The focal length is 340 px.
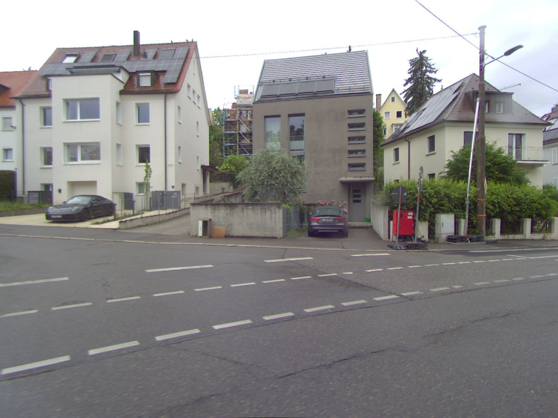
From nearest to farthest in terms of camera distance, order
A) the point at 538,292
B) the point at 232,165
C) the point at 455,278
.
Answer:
the point at 538,292 → the point at 455,278 → the point at 232,165

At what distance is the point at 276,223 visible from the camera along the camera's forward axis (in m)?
15.1

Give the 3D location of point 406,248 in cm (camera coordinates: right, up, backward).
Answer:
(442, -130, -1197)

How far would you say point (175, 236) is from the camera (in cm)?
1329

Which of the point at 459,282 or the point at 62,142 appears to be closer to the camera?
the point at 459,282

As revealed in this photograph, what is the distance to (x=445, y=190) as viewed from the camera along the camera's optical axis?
15330mm

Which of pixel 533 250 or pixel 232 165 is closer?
pixel 533 250

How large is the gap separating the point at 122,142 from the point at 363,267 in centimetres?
2327

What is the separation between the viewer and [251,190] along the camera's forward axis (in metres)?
19.1

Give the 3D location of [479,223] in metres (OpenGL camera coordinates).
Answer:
(9.21, -0.62, -15.96)

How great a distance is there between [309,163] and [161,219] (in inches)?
387

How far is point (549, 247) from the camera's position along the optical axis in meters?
13.4

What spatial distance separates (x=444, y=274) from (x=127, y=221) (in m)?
14.7

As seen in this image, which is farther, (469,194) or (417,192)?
(469,194)

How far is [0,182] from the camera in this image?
2626 cm

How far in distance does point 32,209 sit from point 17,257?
1681 centimetres

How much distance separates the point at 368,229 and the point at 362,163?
6078 mm

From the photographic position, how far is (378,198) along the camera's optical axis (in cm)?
1542

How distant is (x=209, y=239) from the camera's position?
1228 centimetres

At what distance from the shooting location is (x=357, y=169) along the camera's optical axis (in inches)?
865

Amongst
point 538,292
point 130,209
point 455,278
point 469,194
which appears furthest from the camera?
point 130,209

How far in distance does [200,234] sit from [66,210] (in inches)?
317

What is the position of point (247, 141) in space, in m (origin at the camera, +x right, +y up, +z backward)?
(-5.47, 11.25, -59.15)
